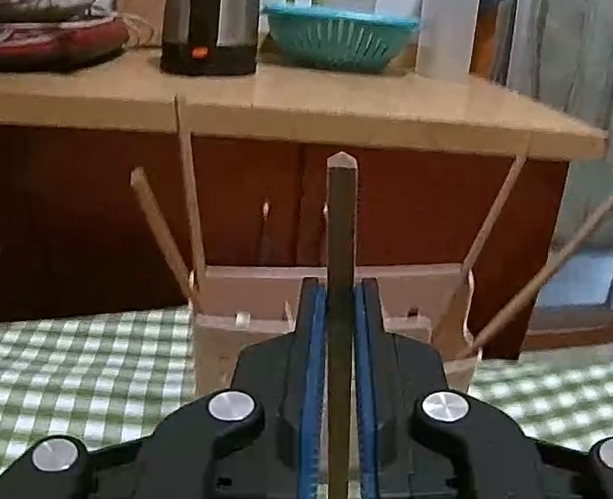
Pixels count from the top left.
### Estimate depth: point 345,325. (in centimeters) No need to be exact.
It's roughly 12 centimeters from the lens.

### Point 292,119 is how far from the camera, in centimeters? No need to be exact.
Somewhere near 62 centimeters.

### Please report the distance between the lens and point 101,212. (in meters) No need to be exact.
I'd say 0.67 meters.

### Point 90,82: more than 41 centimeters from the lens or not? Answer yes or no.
Yes

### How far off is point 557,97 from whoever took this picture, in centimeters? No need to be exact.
Depth: 150 centimeters.

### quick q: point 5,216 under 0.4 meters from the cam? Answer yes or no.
No

